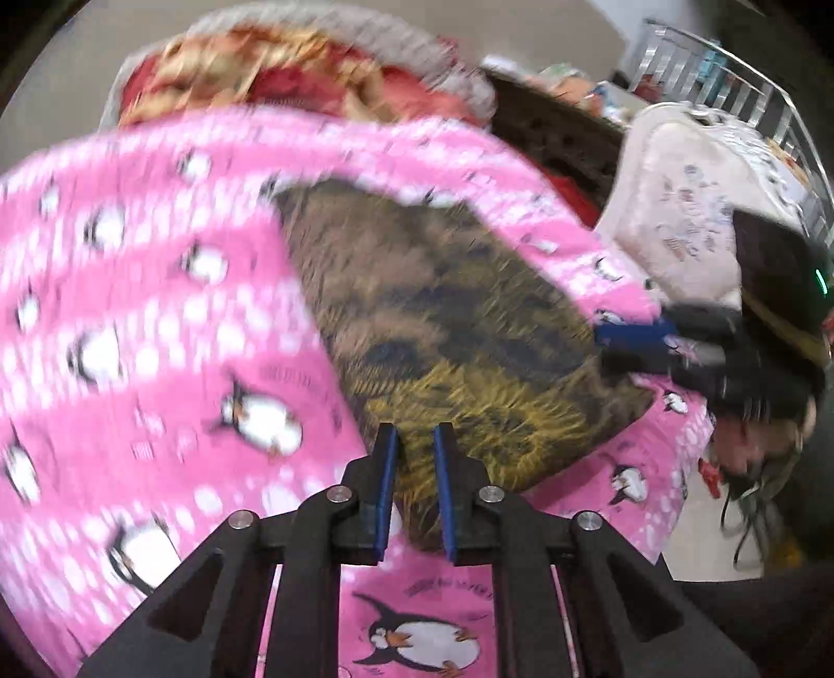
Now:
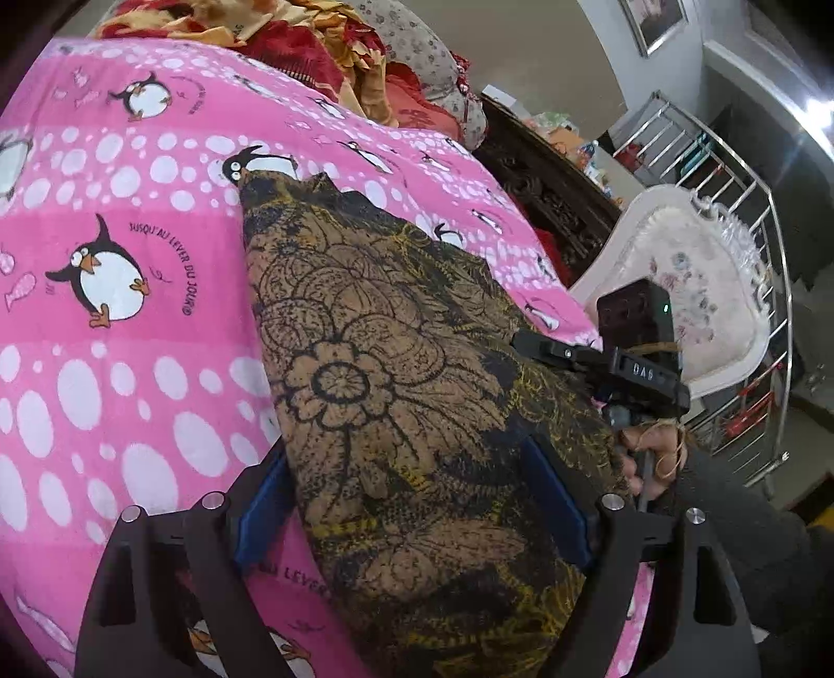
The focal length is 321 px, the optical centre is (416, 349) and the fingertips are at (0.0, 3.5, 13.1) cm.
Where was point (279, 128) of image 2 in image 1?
[290, 157]
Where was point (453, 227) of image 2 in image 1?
[442, 191]
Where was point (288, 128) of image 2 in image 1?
[297, 155]
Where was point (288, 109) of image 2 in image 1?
[295, 141]
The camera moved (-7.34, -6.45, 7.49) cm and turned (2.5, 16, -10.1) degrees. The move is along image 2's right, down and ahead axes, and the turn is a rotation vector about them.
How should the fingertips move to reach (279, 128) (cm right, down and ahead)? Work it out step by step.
Match in image 1: (290, 157)
Lens distortion: too large to triangulate
Depth by eye ~ 16.9 cm
Right of the camera ~ -9.5 cm
Down from the camera ~ -15.4 cm
From the fingertips = (right, down, depth) - fingertips = (-9.5, -15.4, 16.9) - (0.0, 3.5, 13.1) = (-9.5, -18.9, 3.8) cm
Would closing now pinch that exact spot? no
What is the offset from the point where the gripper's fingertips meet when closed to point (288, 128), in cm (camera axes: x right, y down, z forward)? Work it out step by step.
Match in image 1: (297, 155)
Lens distortion: too large to triangulate
Depth by eye ~ 17.6 cm
Right of the camera ~ -9.1 cm
Down from the camera ~ -15.9 cm
From the fingertips = (right, down, depth) - fingertips = (-9.1, -15.9, 17.6) - (0.0, 3.5, 13.1) = (-9.1, -19.4, 4.5) cm
Would closing now pinch that exact spot? no
